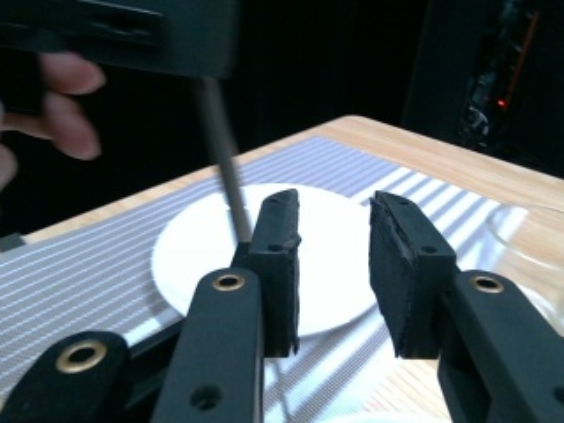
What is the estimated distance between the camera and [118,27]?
0.326 ft

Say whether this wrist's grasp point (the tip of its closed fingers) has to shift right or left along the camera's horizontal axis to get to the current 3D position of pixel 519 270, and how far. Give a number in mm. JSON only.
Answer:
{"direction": "right", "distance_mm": 124}

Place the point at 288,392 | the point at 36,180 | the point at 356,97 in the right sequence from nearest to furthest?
1. the point at 288,392
2. the point at 36,180
3. the point at 356,97

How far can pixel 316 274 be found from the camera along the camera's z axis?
1.031 feet

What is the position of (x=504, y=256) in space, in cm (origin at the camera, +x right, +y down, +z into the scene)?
(13.4, 2.7, 22.1)

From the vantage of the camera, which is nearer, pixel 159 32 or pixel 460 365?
pixel 460 365

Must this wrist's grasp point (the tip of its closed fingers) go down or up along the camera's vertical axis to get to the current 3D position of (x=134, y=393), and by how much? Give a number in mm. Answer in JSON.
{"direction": "down", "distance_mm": 22}

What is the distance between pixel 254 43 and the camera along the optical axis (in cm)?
130.2

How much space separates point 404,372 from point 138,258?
23.8 cm

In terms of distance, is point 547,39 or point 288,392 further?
point 547,39

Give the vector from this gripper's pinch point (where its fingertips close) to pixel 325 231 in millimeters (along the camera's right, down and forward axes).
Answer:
(26, 13, 249)

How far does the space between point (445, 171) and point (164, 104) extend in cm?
96.8

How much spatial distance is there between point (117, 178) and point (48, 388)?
4.144 feet

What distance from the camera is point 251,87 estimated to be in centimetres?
137.1

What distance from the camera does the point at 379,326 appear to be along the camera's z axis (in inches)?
10.75

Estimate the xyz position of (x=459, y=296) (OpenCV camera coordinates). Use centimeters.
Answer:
(3.2, 1.5, 6.6)

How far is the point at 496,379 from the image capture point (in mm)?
52

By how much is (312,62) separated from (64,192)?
0.961 meters

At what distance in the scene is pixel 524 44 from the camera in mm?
1600

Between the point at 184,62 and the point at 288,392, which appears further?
the point at 288,392

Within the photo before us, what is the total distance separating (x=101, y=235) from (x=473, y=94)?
5.615ft

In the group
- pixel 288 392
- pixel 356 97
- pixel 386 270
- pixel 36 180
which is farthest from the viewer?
pixel 356 97

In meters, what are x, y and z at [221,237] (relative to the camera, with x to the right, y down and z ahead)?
(-0.055, 0.024, 0.358)

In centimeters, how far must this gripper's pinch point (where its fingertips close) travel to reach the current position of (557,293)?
17.3

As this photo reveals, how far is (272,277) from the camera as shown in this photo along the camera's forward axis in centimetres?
7.5

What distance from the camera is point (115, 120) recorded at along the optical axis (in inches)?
44.76

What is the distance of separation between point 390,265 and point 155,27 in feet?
0.277
